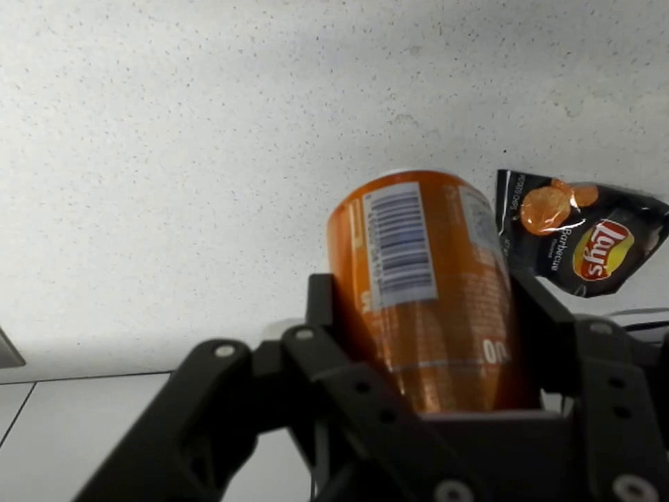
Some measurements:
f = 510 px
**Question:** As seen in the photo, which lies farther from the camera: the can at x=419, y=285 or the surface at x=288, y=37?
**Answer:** the surface at x=288, y=37

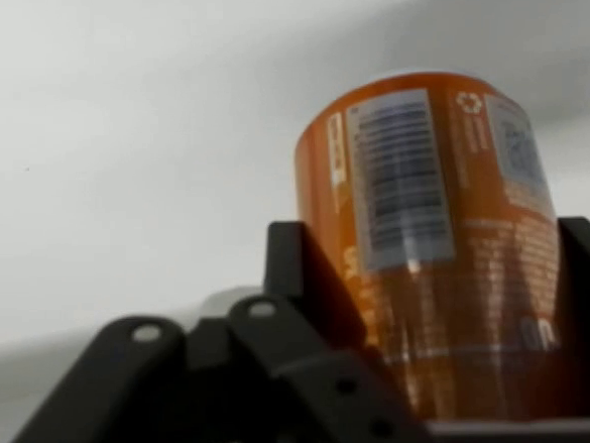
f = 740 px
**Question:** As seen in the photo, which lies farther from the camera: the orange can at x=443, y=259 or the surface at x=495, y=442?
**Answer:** the orange can at x=443, y=259

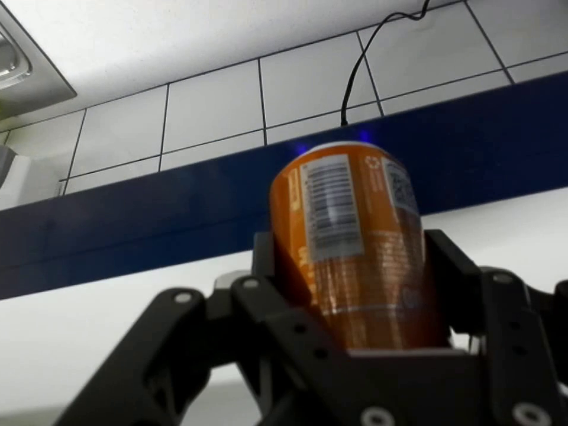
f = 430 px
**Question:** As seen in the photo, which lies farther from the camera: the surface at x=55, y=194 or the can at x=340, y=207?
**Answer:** the surface at x=55, y=194

